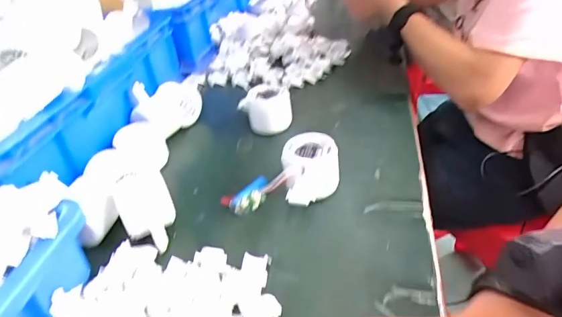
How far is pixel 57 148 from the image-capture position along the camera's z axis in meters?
0.43

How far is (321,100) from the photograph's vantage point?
24.61 inches

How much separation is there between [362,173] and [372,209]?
0.06 m

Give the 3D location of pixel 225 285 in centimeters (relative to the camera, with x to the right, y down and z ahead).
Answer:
(-4.7, 10.9, 34.4)

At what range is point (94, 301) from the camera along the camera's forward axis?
341mm

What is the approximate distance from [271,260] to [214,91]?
0.41 m

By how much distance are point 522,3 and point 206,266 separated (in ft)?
1.61

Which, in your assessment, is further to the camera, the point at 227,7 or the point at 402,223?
the point at 227,7

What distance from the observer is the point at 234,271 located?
1.160 ft

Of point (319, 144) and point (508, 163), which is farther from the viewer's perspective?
point (508, 163)

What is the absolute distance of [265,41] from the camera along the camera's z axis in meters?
0.79

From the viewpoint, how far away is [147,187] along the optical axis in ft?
1.45

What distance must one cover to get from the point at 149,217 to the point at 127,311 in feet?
0.34

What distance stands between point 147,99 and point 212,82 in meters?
0.19

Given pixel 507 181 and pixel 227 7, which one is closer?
pixel 507 181

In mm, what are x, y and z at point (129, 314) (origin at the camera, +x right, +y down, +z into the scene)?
(-124, 128, 329)

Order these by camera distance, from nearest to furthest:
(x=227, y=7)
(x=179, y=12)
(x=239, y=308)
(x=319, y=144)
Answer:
(x=239, y=308) → (x=319, y=144) → (x=179, y=12) → (x=227, y=7)

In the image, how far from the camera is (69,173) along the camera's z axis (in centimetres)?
44.5

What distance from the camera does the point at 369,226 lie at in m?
0.40

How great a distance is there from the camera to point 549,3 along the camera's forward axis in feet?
1.66

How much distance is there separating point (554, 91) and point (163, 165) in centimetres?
59.4

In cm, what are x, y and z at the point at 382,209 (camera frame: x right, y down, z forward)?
(10.4, 5.2, 41.3)

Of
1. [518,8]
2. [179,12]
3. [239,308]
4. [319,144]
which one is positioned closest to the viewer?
[239,308]
